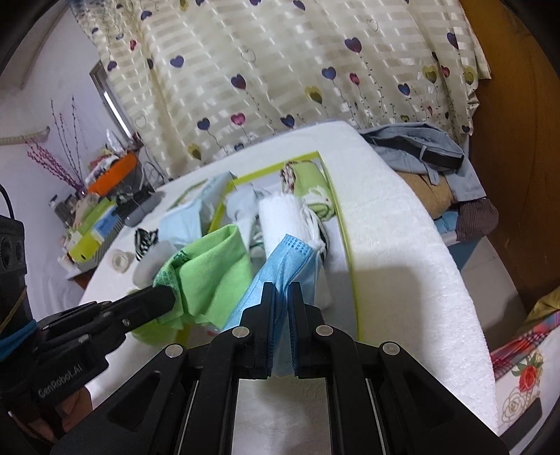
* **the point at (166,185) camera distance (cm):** 67.5
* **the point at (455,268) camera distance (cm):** 13.5
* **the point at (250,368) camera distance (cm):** 6.4
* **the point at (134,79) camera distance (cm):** 47.6
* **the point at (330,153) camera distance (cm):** 35.3
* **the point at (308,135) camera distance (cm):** 45.9
